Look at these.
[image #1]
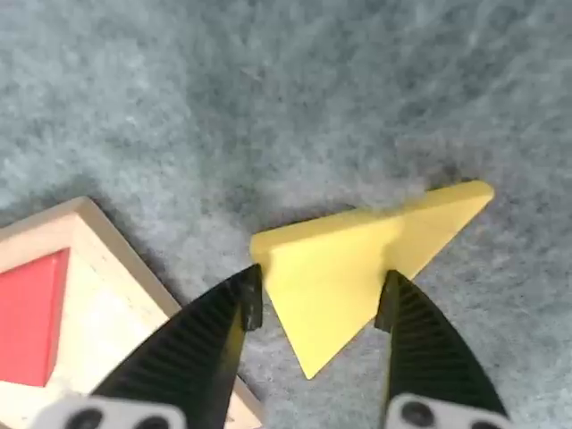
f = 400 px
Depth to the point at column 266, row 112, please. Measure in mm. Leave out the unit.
100
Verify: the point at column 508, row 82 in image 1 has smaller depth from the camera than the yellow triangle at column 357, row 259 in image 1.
Yep.
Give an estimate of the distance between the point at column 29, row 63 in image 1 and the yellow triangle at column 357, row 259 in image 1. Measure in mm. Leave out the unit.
100
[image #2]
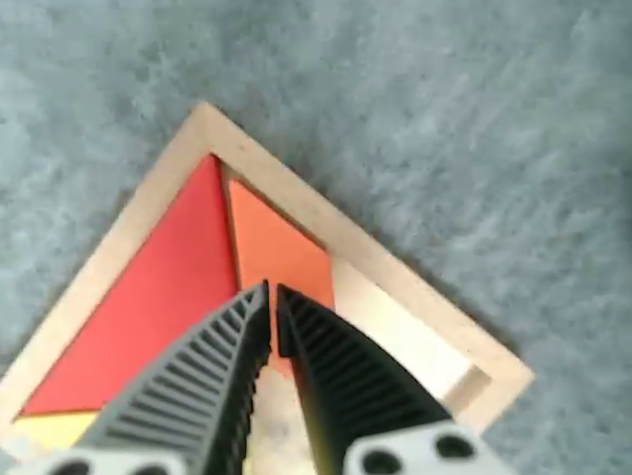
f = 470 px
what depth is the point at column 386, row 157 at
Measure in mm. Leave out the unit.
131
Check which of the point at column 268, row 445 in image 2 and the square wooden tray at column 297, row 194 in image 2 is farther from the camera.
point at column 268, row 445 in image 2
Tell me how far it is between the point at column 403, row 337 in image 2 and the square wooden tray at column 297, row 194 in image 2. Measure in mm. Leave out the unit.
53
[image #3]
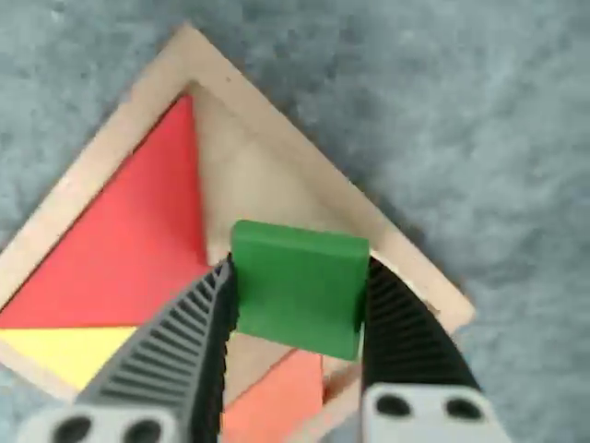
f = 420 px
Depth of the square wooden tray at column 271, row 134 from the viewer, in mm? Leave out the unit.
117
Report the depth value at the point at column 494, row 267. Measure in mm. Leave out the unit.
136
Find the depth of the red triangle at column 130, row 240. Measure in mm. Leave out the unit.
125
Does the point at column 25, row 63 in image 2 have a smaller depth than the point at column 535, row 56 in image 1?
Nope.
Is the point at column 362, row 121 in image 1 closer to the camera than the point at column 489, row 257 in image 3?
Yep.
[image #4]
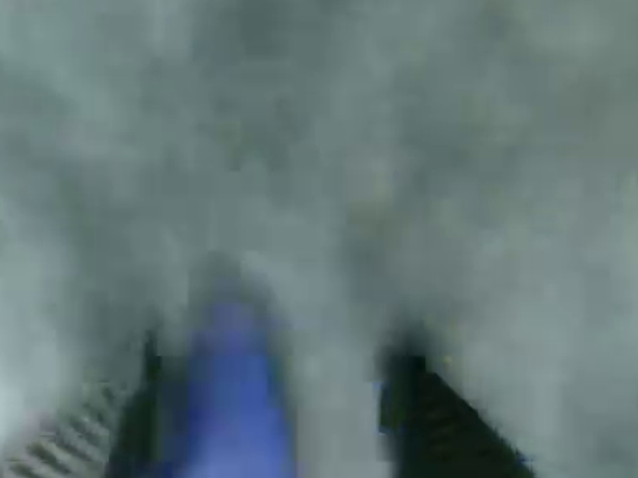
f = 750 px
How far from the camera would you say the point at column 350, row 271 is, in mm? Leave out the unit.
118
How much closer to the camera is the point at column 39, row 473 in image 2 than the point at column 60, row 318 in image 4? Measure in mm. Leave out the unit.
48
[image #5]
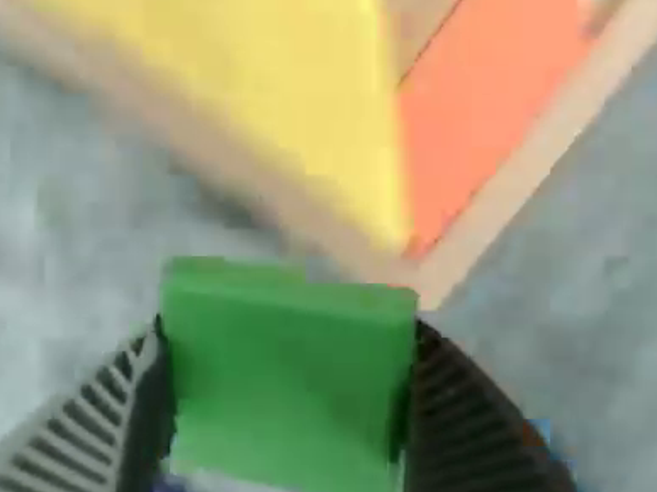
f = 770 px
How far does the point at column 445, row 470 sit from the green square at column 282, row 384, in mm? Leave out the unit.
32
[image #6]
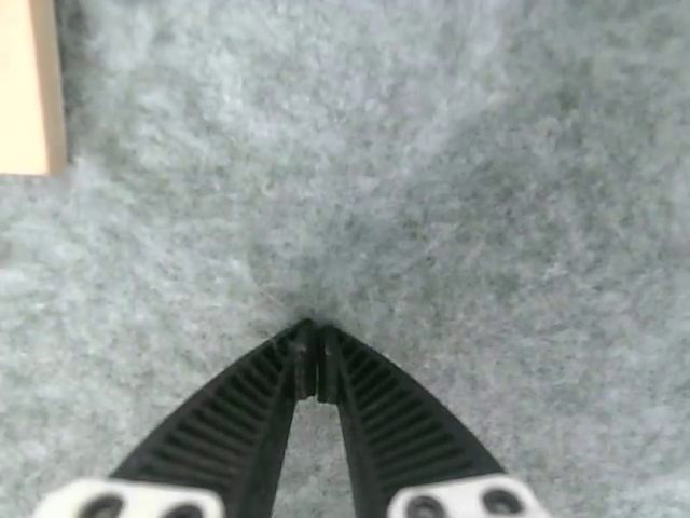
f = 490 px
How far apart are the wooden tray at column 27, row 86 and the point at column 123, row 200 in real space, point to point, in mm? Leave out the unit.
28
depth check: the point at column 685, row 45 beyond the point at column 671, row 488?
Nope.
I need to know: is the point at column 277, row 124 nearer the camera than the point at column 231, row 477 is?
Nope.
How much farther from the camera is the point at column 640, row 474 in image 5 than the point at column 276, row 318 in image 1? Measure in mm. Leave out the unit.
53
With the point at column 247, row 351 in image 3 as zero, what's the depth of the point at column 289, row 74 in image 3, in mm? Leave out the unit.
-29
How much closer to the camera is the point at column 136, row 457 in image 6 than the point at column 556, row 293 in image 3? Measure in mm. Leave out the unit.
57
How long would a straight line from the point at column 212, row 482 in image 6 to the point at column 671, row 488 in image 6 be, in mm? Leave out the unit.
127
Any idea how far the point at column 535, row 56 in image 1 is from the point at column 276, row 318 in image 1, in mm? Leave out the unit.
111
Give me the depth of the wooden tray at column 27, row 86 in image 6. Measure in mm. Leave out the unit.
94
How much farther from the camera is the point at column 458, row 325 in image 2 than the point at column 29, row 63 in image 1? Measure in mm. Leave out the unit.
37
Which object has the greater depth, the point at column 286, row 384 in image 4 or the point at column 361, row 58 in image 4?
point at column 286, row 384 in image 4
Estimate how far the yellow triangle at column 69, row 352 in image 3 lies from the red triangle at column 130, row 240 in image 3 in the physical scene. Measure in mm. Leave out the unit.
52
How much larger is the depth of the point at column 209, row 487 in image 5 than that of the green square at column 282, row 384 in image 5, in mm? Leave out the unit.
80
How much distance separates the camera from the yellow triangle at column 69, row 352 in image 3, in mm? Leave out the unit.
145
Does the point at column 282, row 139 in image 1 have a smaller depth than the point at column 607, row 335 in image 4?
Yep.
